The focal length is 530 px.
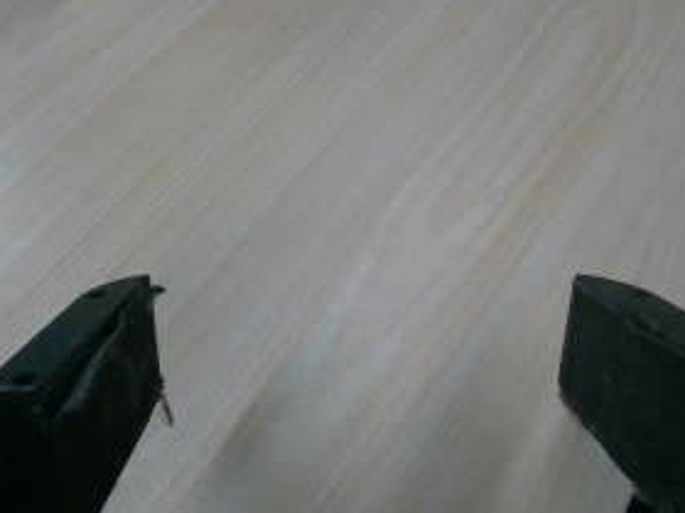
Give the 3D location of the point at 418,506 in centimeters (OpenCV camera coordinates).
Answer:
(1.6, 5.2, 11.0)

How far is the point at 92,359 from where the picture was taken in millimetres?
71

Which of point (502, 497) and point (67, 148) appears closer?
point (502, 497)

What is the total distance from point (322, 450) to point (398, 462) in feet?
0.055

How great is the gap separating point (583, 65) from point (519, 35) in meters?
0.024

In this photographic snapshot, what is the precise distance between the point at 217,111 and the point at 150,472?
113 mm

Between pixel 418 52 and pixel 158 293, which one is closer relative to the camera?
pixel 158 293

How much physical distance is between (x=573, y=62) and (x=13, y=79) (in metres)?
0.198

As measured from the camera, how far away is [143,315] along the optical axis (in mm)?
88

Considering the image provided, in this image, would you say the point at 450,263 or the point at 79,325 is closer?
the point at 79,325

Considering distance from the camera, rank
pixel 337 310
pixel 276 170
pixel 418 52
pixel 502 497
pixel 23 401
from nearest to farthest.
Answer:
pixel 23 401, pixel 502 497, pixel 337 310, pixel 276 170, pixel 418 52

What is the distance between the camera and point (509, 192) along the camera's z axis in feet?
0.490

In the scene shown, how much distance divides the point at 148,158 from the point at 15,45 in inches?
3.69

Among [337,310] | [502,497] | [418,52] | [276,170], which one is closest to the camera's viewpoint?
[502,497]

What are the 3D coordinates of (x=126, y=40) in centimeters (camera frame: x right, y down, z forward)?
(-8.3, -8.2, 20.0)

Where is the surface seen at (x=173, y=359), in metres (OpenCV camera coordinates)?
(-0.042, 0.026, 0.130)

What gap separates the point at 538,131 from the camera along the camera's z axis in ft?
0.525

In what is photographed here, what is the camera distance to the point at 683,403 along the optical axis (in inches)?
2.76

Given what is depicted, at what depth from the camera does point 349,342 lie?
0.130 metres

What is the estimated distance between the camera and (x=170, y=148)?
0.168 m

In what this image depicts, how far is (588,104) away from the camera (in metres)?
0.164

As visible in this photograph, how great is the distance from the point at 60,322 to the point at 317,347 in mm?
66

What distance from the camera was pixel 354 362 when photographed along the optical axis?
0.127 metres
